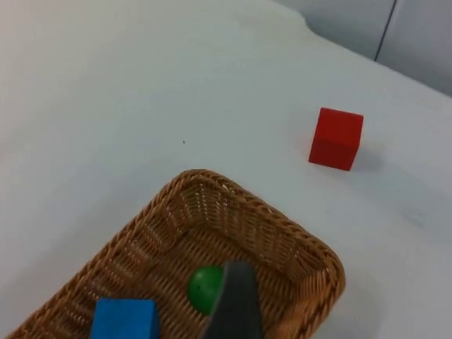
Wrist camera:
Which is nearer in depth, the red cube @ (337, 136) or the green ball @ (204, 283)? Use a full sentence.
In the comparison between the red cube @ (337, 136) and the green ball @ (204, 283), the closer to the camera is the green ball.

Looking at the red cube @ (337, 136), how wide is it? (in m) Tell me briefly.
The red cube @ (337, 136) is roughly 0.048 metres across.

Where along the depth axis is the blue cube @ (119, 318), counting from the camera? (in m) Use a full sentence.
The camera is separated from the blue cube @ (119, 318) by 0.402 metres.

